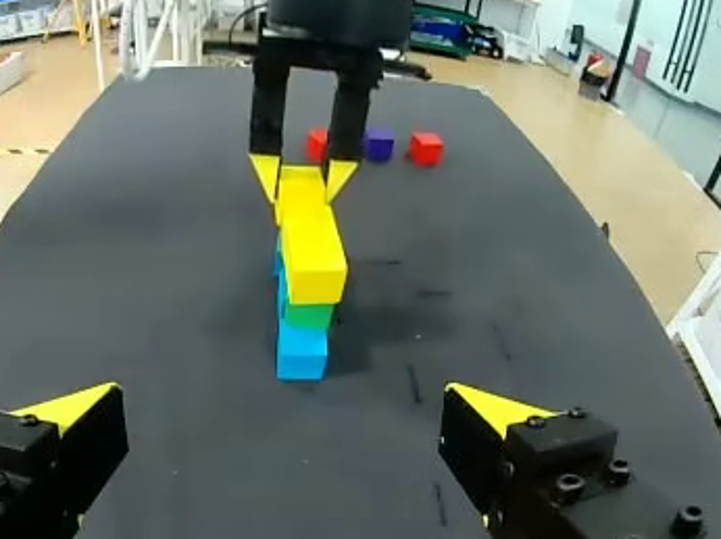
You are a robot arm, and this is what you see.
If the yellow cube @ (311,240) were nudged slightly to the right from the camera's view, would the yellow cube @ (311,240) and the red cube @ (426,146) end up further apart or closer together?
A. closer together
B. further apart
A. closer together
If I want to set a napkin beside the red cube @ (426,146) on the side facing the yellow cube @ (311,240), which side of the red cube @ (426,146) is that in the image, left or right?
A. left
B. right
A. left
Would it be incorrect to say the yellow cube @ (311,240) sits farther from the lens than the red cube @ (426,146)?
A. yes
B. no
A. yes
With two side-by-side cameras at this spot, which would have the bigger pixel offset between views: the red cube @ (426,146) or the yellow cube @ (311,240)?
A. the red cube
B. the yellow cube
B. the yellow cube
